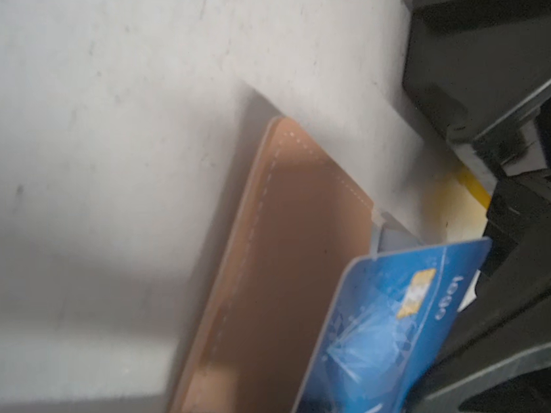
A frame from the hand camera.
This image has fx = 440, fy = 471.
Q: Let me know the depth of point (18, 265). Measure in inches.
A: Roughly 2.5 inches from the viewpoint.
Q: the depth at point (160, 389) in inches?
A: Roughly 3.5 inches.
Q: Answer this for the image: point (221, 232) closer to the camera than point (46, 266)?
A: no
